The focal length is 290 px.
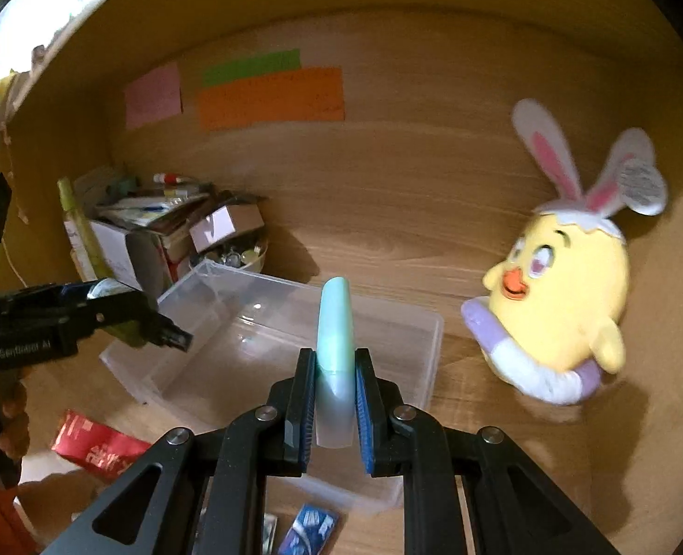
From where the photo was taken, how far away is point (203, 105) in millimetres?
308

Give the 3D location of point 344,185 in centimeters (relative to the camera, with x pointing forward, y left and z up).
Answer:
(32.8, -0.4, 10.9)

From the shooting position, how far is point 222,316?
326 mm

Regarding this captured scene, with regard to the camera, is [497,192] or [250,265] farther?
[250,265]

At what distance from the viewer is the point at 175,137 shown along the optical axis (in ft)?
1.14

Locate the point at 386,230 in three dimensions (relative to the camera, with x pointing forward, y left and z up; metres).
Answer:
(0.345, -0.055, 0.058)

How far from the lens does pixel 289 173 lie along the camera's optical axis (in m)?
0.34

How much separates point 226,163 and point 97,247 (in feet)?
0.74

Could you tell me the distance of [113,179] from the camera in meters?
0.37

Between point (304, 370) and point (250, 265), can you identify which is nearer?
point (304, 370)

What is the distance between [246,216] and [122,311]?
0.23 m

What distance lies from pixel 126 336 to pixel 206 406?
11.8cm

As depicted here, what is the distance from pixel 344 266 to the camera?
1.279 feet

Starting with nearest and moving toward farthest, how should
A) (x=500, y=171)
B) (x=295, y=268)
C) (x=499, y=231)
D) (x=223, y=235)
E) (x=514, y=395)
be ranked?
(x=514, y=395)
(x=500, y=171)
(x=499, y=231)
(x=223, y=235)
(x=295, y=268)

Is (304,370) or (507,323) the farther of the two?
(507,323)

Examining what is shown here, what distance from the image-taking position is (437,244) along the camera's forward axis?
1.094 ft

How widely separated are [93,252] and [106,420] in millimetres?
235

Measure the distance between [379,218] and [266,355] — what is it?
204 millimetres

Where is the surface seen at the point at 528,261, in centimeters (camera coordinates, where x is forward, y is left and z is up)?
(20.7, -15.9, 1.5)

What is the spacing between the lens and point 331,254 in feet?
1.27

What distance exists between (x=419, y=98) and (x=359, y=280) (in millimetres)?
246

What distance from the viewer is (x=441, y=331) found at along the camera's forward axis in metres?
0.22

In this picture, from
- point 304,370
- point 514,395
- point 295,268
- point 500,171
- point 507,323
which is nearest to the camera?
point 304,370
